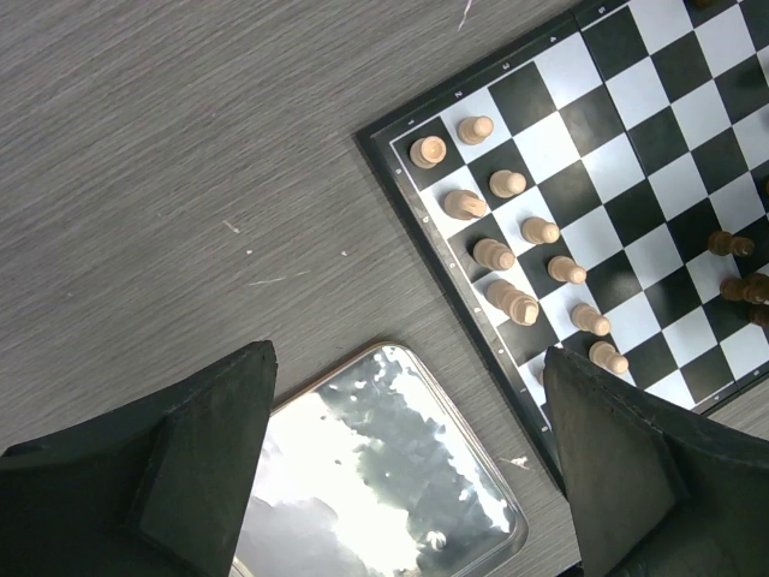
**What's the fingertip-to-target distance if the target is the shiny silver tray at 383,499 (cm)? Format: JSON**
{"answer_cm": 23.6}

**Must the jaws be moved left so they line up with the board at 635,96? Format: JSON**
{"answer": false}

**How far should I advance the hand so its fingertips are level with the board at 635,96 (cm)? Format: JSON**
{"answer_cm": 20.4}

